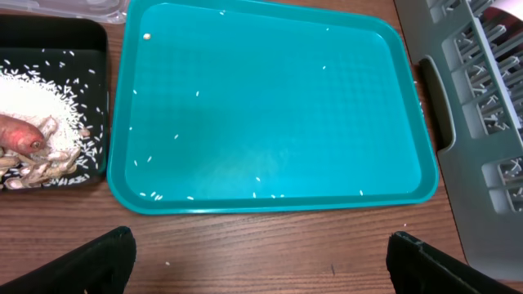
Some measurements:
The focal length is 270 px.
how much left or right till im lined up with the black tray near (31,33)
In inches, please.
left 9.9 in
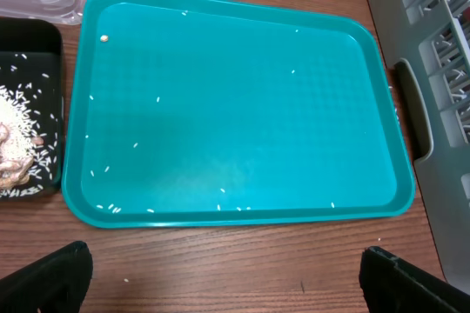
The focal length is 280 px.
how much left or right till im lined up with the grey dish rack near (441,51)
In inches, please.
right 11.0 in
